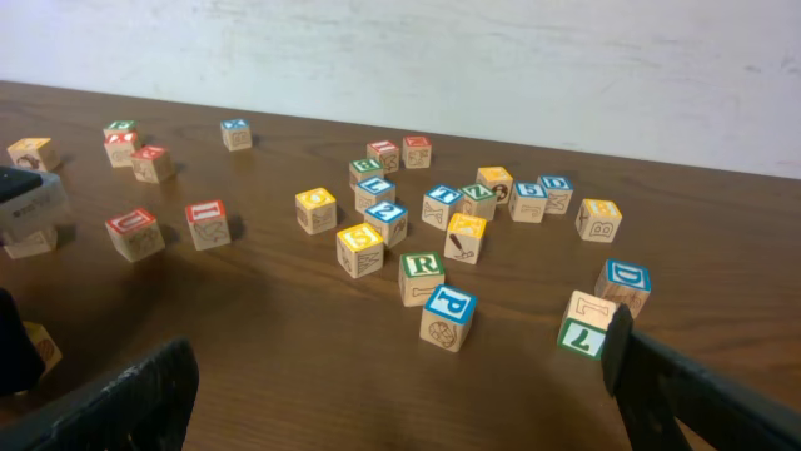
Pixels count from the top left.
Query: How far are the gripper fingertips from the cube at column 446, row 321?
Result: 0.183 meters.
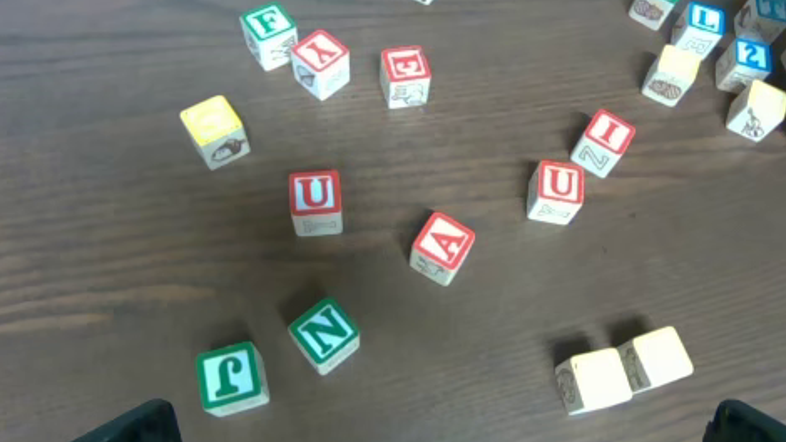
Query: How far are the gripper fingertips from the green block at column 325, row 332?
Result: 0.215 meters.
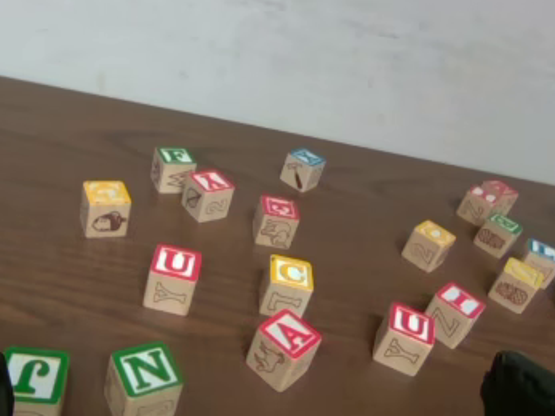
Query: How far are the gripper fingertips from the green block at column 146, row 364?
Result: 0.180 meters.
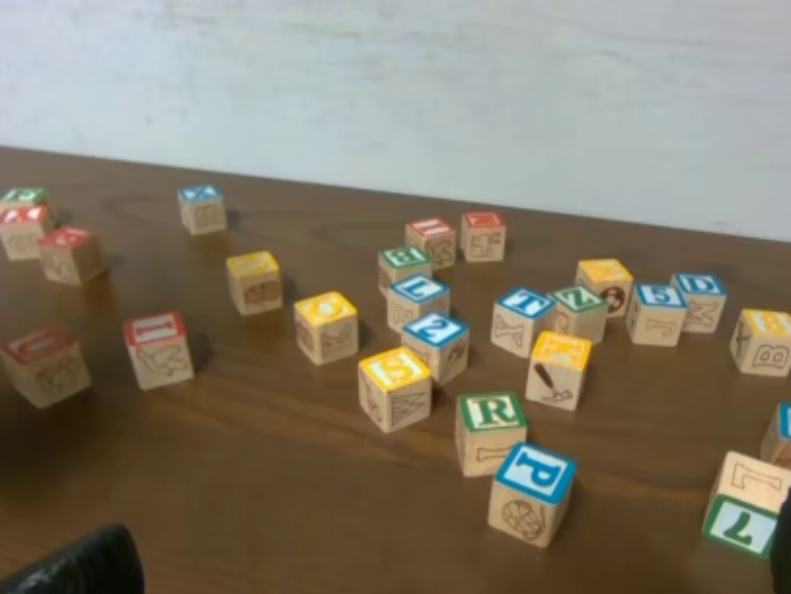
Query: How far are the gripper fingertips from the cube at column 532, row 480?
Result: 0.188 meters.
